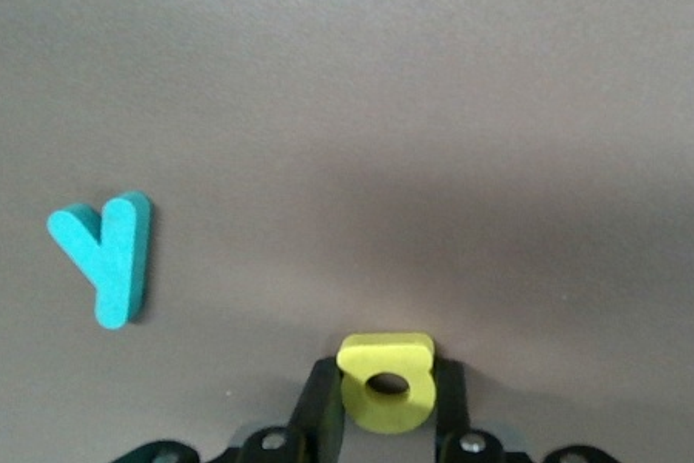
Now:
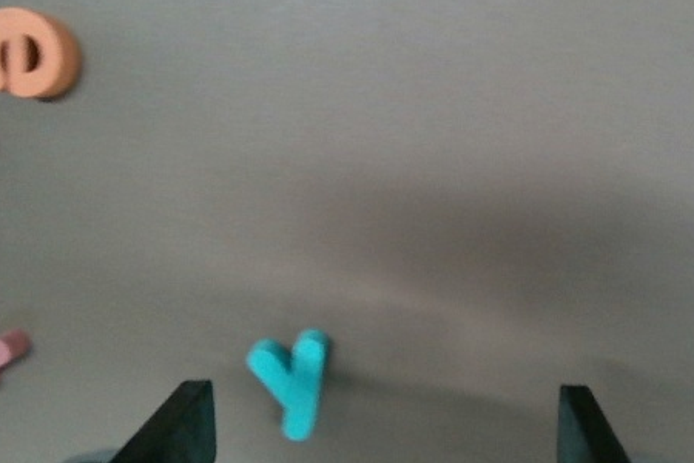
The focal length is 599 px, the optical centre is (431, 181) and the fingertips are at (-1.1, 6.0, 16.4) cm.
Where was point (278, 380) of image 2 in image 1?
[85, 252]
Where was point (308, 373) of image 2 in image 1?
[123, 245]
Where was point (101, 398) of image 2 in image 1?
out of view
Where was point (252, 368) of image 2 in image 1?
[53, 234]
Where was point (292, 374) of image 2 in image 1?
[103, 245]
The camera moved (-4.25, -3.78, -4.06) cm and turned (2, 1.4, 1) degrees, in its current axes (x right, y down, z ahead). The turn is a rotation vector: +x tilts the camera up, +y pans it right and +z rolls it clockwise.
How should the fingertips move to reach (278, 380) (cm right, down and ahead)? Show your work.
Match in image 1: (85, 252)
Lens distortion: small
With the camera's turn undone = (85, 252) rotated by (-2, -1.4, -1) degrees = (65, 281)
Disparity in x = 65 - 278 = -213 px
Pixels from centre = 65 - 431 = -366 px
Depth = (focal length × move right - pixels from centre × move ahead) / disparity = (599 × (-4.25) - (-366) × (-4.06)) / (-213) = (-2545.75 - 1485.96) / (-213) = -4031.71 / (-213) = 18.9 cm
Right of the camera = (x - centre x) × depth / focal length = (278 - 431) × 18.9 / 599 = -4.8 cm
Down from the camera = (y - centre y) × depth / focal length = (380 - 181) × 18.9 / 599 = 6.3 cm
From the fingertips = (right, down, depth) - fingertips = (-4.8, 6.3, 18.9) - (-1.1, 6.0, 16.4) = (-3.7, 0.3, 2.5) cm
If I closed now, would that point be between the fingertips? no
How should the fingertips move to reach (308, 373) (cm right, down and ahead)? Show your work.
Match in image 1: (123, 245)
Lens distortion: small
With the camera's turn undone = (123, 245) rotated by (-2, -1.4, -1) degrees = (104, 273)
Disparity in x = 104 - 308 = -204 px
Pixels from centre = 104 - 431 = -327 px
Depth = (focal length × move right - pixels from centre × move ahead) / disparity = (599 × (-4.25) - (-327) × (-4.06)) / (-204) = (-2545.75 - 1327.62) / (-204) = -3873.37 / (-204) = 19.0 cm
Right of the camera = (x - centre x) × depth / focal length = (308 - 431) × 19.0 / 599 = -3.9 cm
Down from the camera = (y - centre y) × depth / focal length = (373 - 181) × 19.0 / 599 = 6.1 cm
From the fingertips = (right, down, depth) - fingertips = (-3.9, 6.1, 19.0) - (-1.1, 6.0, 16.4) = (-2.8, 0.1, 2.6) cm
If I closed now, would that point be between the fingertips? no
